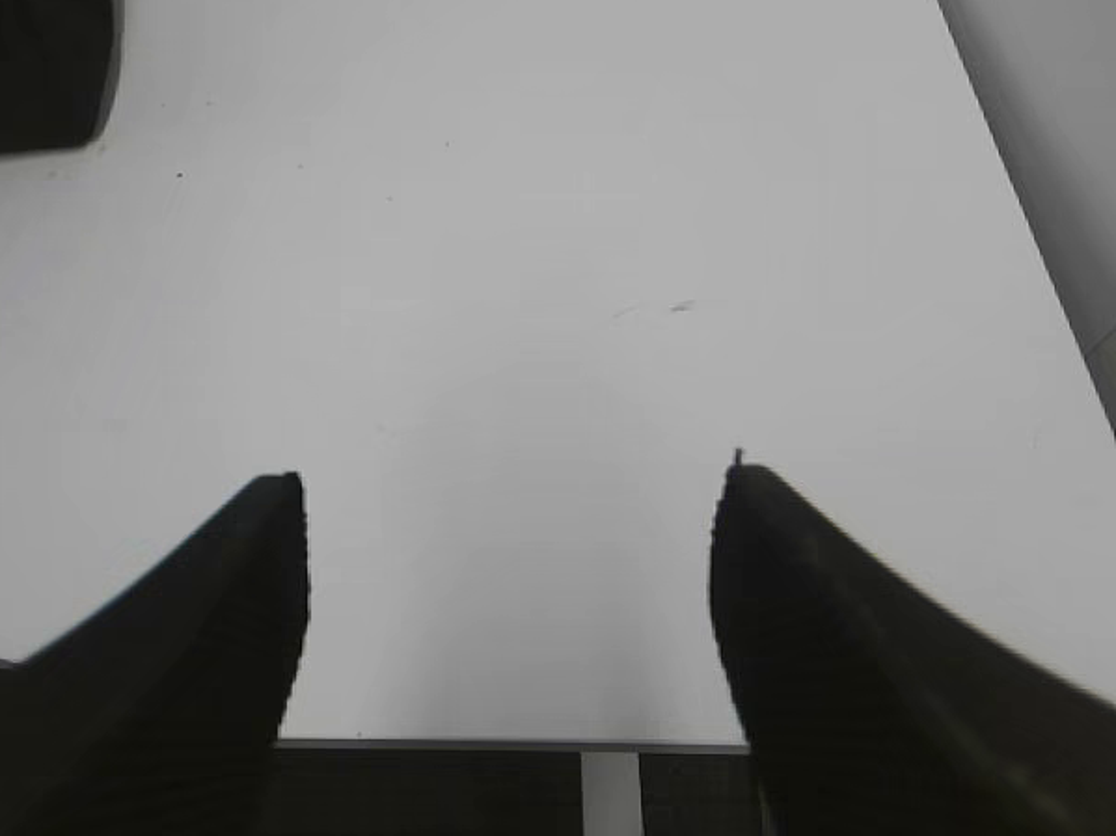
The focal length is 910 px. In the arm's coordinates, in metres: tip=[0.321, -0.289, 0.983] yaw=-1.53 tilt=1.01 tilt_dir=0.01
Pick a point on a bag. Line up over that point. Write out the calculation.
Bag: at (17, 45)
Where the gripper would land: (470, 785)
Offset right in the picture ≈ -0.188 m
Offset up in the picture ≈ 0.268 m
Picture right, in the arm's axes = (cos(yaw), sin(yaw)) = (cos(-1.53), sin(-1.53)) = (0.041, -0.999)
Picture up, in the arm's axes = (-sin(yaw), cos(yaw)) = (0.999, 0.041)
Move = offset right * picture right + offset up * picture up = -0.188 * (0.041, -0.999) + 0.268 * (0.999, 0.041) = (0.260, 0.199) m
Target = tip + move = (0.321, -0.289) + (0.260, 0.199) = (0.581, -0.090) m
Distance to move = sqrt(0.260^2 + 0.199^2) = 0.327 m
Lined up before moving (within 0.02 m)? 0.327 >= 0.02, so no
